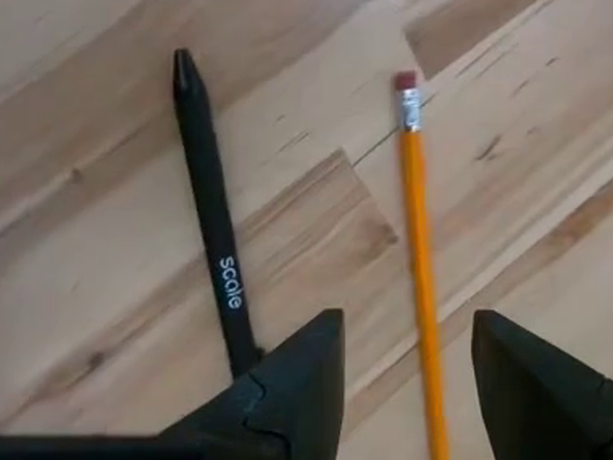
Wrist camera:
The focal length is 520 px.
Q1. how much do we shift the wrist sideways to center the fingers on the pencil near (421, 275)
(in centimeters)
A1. 1.0 centimeters right to line up with the pencil near (421, 275).

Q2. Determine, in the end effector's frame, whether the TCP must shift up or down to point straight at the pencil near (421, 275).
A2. To aim directly at the pencil near (421, 275), the end effector must shift, in its own frame, down.

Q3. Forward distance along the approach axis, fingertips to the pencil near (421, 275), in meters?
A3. Still 0.092 meters.

